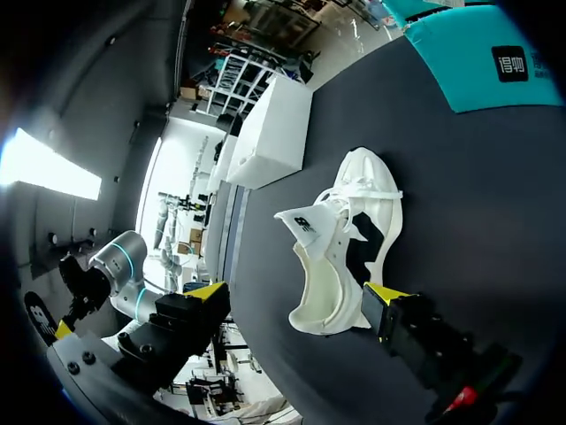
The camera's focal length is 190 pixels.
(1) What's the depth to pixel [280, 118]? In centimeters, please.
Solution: 46.3 centimeters
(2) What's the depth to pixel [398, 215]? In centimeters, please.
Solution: 22.8 centimeters
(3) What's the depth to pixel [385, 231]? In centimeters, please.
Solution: 22.9 centimeters
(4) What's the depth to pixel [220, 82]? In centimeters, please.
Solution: 275.5 centimeters
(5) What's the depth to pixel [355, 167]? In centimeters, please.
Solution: 25.6 centimeters
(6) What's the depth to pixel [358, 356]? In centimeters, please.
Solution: 23.4 centimeters
